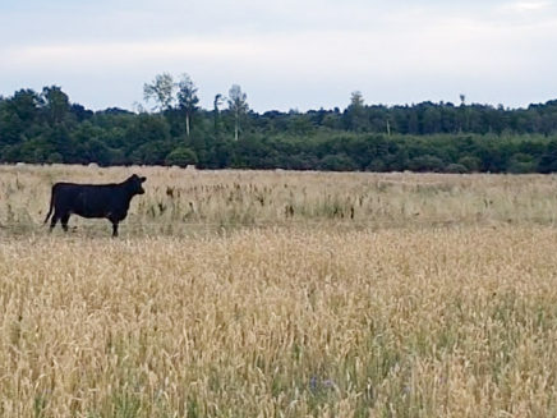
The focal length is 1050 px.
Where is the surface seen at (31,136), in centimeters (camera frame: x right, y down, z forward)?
(-1645, -492, 6866)

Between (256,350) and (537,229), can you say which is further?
(537,229)

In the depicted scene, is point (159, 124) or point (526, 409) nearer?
point (526, 409)

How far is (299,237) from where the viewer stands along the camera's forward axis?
644 inches

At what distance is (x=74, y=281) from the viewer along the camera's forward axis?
9314 mm

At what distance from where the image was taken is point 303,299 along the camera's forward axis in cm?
967

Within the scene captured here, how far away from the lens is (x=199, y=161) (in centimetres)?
6293

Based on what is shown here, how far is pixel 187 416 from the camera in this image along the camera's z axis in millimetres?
5672

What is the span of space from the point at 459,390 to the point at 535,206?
27.6 meters

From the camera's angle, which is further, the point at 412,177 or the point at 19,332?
the point at 412,177

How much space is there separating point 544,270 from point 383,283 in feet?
11.5

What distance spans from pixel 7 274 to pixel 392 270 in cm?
493

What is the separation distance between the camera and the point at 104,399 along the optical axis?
576 centimetres

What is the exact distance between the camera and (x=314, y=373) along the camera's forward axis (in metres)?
7.37

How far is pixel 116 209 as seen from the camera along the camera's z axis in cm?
2387

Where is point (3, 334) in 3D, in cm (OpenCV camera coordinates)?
(-181, 82, 671)

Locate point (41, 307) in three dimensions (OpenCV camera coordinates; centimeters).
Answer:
(-181, 75, 783)

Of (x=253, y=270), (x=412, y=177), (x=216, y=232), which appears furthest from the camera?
(x=412, y=177)

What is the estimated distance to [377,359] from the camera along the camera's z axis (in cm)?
772

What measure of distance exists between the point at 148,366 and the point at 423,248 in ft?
32.7

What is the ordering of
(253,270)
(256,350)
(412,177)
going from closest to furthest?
(256,350)
(253,270)
(412,177)

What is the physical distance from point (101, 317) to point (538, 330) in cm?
392

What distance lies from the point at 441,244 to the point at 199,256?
5353 millimetres
